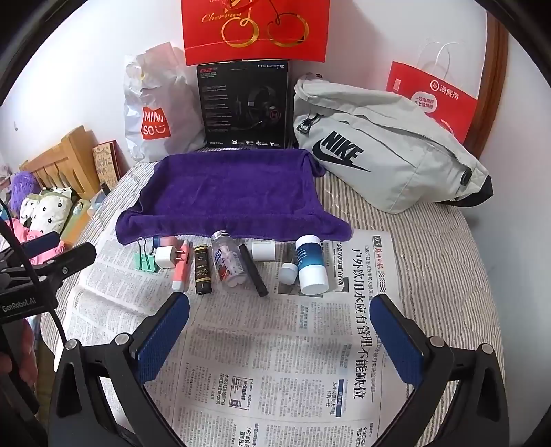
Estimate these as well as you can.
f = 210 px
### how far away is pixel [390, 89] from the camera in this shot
around 14.2 in

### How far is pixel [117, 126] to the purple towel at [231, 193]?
around 25.9 in

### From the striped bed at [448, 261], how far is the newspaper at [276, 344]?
around 13.2 in

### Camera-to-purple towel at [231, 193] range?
around 15.4 in

